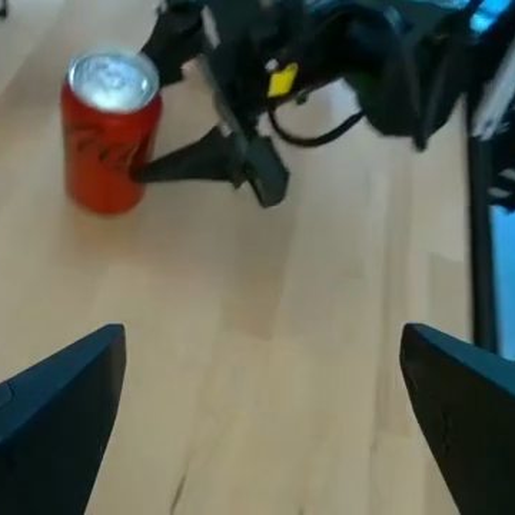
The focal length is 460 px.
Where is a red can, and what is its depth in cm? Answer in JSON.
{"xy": [109, 130], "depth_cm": 28.3}
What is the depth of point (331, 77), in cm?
32.2
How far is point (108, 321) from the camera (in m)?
0.34
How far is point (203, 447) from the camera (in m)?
0.32
